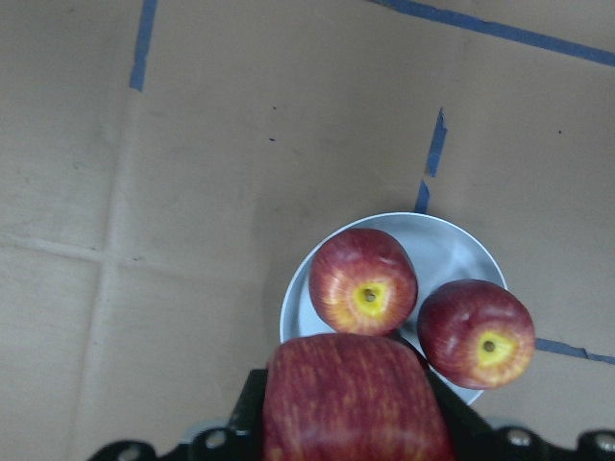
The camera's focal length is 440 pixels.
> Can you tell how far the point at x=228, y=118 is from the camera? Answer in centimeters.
about 34.0 cm
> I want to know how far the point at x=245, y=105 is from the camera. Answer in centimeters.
about 33.9 cm
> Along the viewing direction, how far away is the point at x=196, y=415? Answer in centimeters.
about 37.2 cm
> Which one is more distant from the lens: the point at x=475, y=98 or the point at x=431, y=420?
the point at x=475, y=98
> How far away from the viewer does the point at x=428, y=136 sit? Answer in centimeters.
about 34.9 cm
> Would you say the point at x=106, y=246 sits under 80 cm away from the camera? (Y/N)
Y
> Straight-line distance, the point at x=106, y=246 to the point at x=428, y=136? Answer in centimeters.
about 26.7 cm
